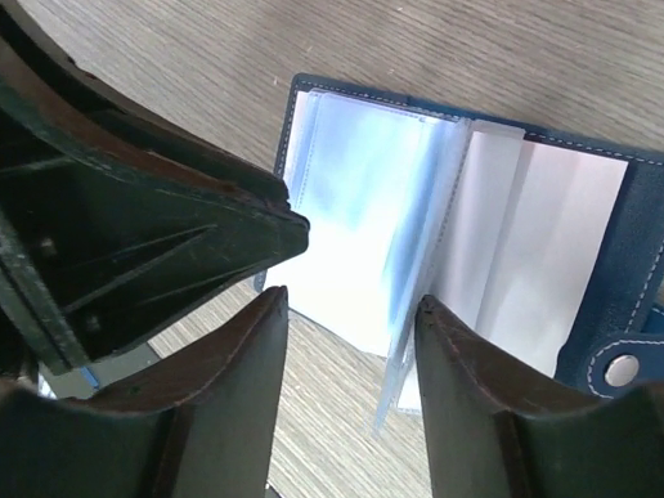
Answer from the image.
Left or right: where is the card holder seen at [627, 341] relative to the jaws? right
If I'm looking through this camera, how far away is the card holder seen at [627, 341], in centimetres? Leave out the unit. 15.2
